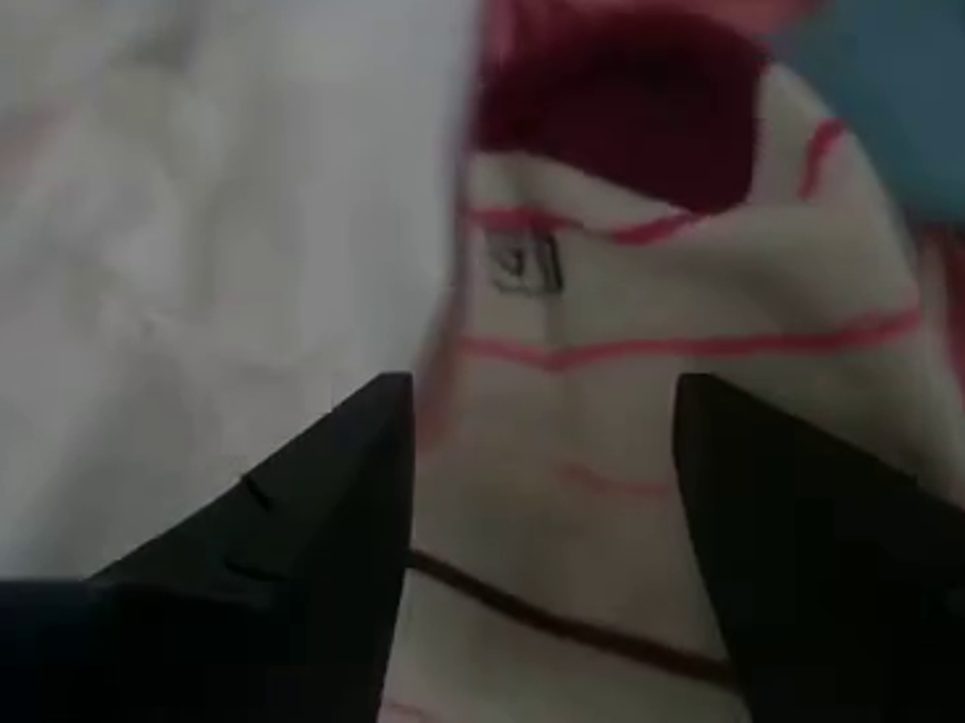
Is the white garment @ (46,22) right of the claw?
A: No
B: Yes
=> A
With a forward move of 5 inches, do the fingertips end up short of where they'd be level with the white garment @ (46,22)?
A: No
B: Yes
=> A
